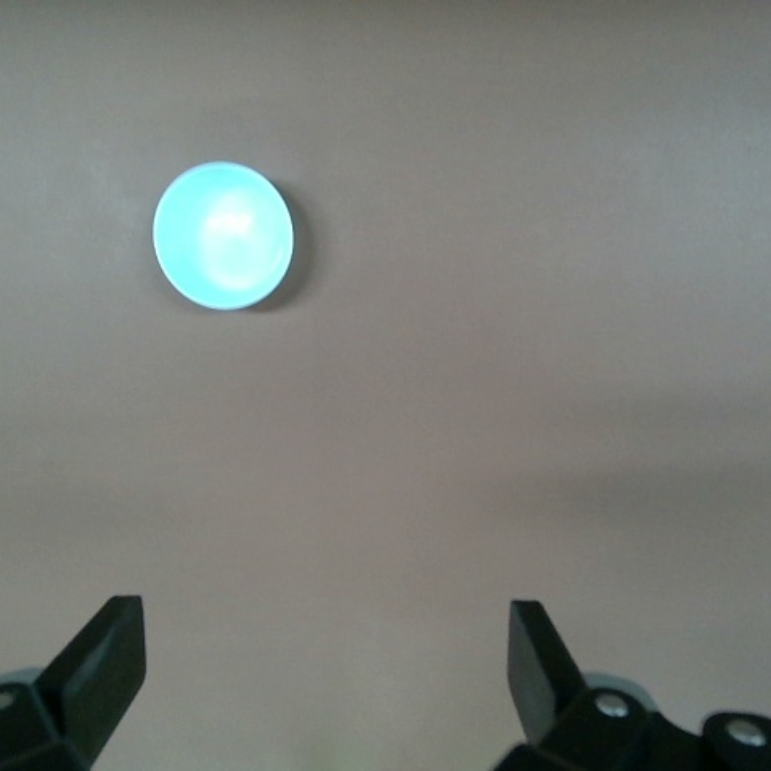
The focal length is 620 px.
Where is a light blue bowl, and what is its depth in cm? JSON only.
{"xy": [220, 228], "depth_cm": 55.7}
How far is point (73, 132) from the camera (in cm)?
55.7
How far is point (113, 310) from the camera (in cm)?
58.6
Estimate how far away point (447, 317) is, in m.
0.574
